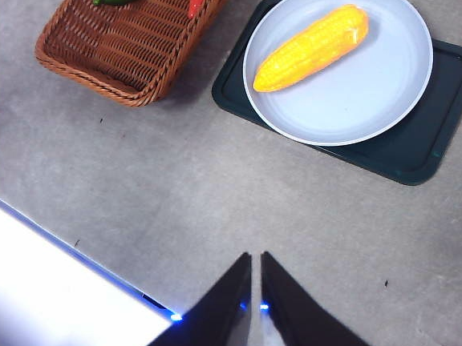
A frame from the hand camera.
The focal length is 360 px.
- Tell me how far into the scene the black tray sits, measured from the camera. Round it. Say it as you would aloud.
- fifteen inches
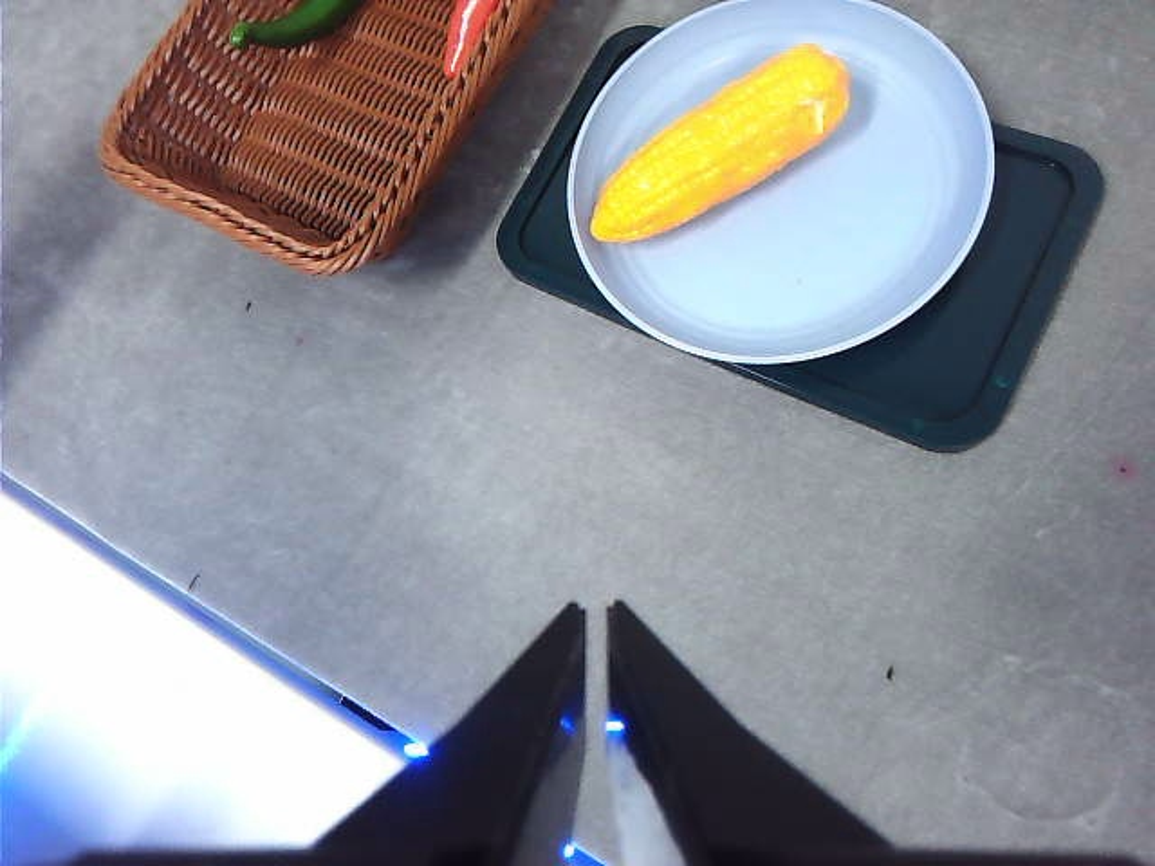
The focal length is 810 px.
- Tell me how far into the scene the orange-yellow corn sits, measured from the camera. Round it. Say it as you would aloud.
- fifteen inches
